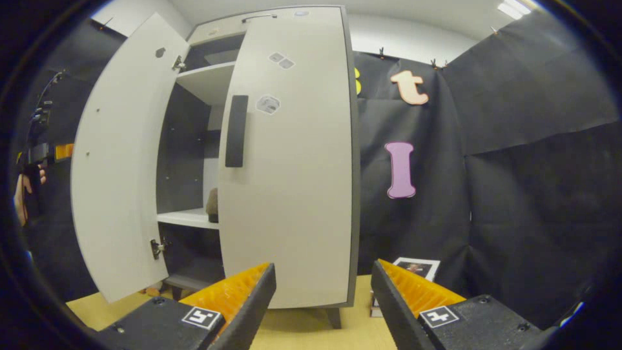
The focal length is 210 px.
- Which of the spot at pixel (294, 250) or the spot at pixel (270, 266) is the shorter distance from the camera?
- The spot at pixel (270, 266).
- How far away from the viewer does the spot at pixel (194, 63) sit? A rough figure will do. Don't use digits.
- Five hundred fourteen millimetres.
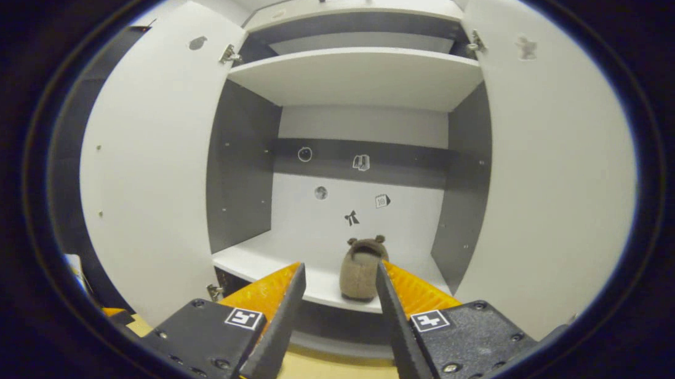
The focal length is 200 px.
- Which of the spot at pixel (381, 123) or the spot at pixel (329, 74) is the shorter distance from the camera?
- The spot at pixel (329, 74).
- How far away from the viewer does the spot at pixel (239, 259) sit? A rough figure will do. Don't use digits.
- Three hundred seventy millimetres.
